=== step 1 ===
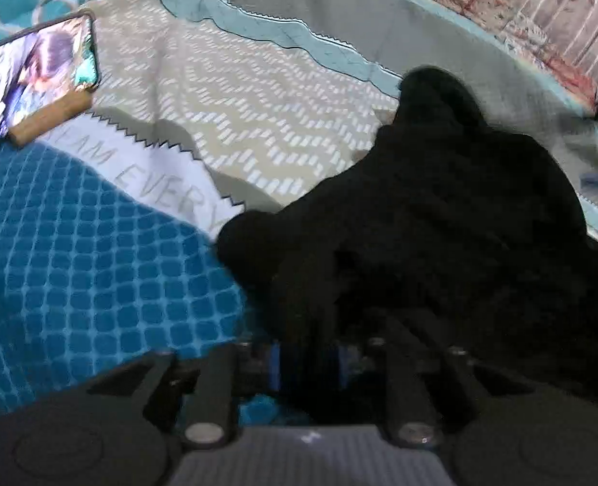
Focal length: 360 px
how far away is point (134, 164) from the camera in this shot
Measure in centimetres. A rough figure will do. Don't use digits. twenty-one centimetres
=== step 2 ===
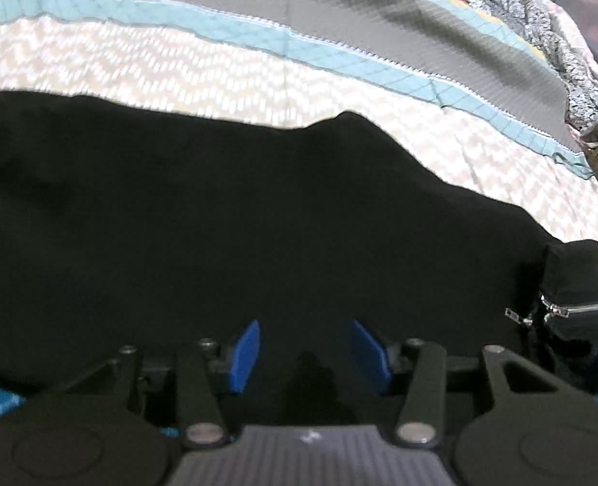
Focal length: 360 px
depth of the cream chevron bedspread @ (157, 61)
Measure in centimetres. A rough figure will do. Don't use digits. thirty centimetres
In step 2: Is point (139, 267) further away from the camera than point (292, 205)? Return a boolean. false
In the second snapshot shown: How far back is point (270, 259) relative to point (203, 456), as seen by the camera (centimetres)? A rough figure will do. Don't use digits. sixteen centimetres
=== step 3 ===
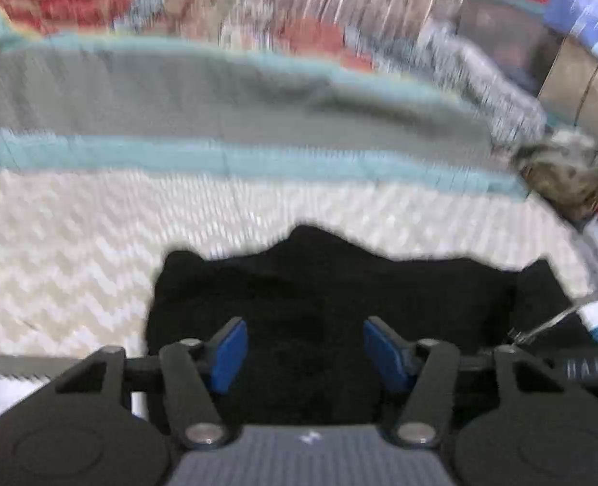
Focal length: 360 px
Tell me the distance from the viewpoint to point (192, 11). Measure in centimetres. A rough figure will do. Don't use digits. eighty-three centimetres
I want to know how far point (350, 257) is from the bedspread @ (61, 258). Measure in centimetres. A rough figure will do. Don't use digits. twenty-seven centimetres
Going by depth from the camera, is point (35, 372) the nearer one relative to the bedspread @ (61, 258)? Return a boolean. true
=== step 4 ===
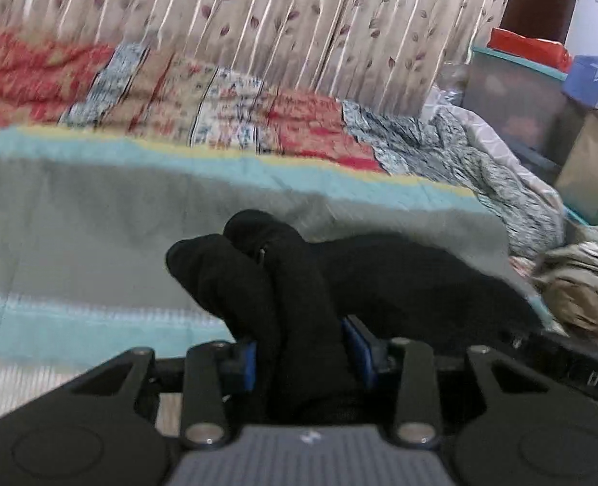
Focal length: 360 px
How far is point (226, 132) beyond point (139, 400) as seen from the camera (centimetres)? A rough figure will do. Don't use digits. sixty-four centimetres
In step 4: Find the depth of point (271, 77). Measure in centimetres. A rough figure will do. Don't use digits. one hundred seventeen centimetres
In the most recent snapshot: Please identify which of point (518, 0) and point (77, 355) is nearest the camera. point (77, 355)
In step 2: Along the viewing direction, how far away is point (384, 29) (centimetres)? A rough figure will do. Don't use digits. fifty-four centimetres
